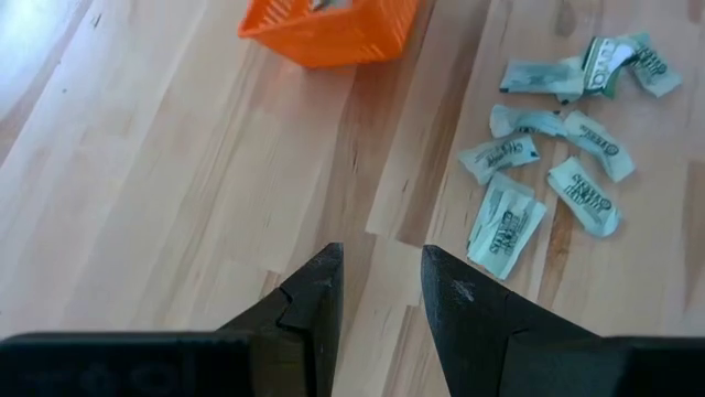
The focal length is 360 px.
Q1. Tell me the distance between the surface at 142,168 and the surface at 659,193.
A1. approx 38.5 centimeters

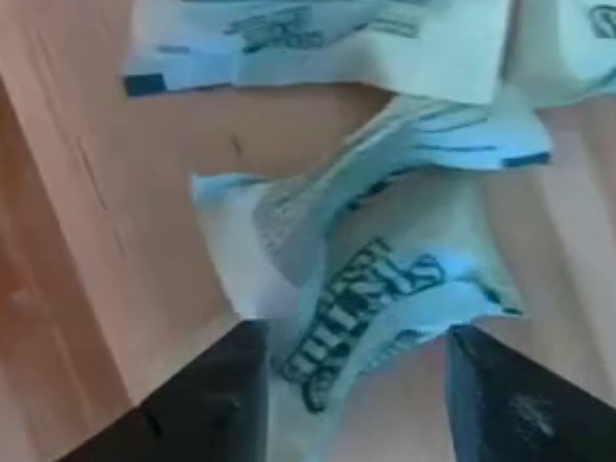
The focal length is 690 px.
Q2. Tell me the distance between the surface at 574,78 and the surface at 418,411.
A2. approx 6.0 centimeters

